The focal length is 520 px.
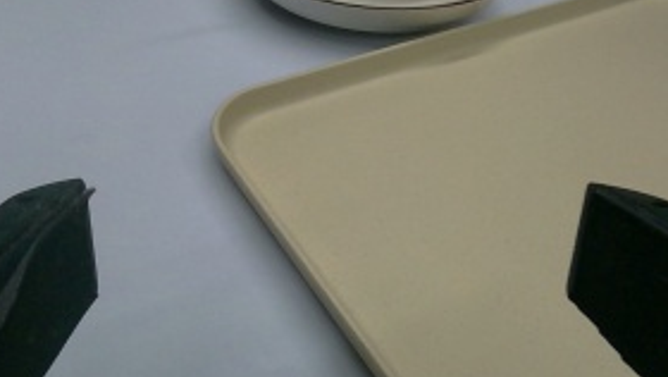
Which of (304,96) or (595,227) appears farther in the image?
(304,96)

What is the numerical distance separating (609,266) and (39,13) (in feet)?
1.092

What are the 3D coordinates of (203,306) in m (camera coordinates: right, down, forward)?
(-0.045, 0.040, 0.174)

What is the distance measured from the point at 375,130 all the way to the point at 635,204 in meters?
0.164

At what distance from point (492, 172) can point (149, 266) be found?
0.151 meters

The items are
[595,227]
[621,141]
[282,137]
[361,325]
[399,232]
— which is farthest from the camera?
[621,141]

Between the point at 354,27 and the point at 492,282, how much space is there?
0.167m

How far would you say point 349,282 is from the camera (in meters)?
0.185

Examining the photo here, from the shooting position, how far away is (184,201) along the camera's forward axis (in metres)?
0.207

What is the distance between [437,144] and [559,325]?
96 millimetres

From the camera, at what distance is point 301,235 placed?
7.79 inches

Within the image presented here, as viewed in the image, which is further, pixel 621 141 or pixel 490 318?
pixel 621 141

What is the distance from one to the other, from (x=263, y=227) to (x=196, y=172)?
1.67 inches

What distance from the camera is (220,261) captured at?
18.8 centimetres

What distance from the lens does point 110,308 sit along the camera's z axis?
0.170 meters

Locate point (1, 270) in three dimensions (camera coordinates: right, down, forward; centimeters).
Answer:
(-4.2, 1.1, 6.2)

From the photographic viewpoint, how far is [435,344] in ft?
0.567

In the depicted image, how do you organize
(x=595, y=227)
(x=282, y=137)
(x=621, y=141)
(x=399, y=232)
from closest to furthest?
1. (x=595, y=227)
2. (x=399, y=232)
3. (x=282, y=137)
4. (x=621, y=141)

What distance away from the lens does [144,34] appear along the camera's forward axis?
0.969ft

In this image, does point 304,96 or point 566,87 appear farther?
point 566,87

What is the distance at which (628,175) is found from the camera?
24.6cm

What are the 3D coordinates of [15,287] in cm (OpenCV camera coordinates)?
(-4.2, 1.3, 6.5)

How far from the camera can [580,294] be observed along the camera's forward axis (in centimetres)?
9.8
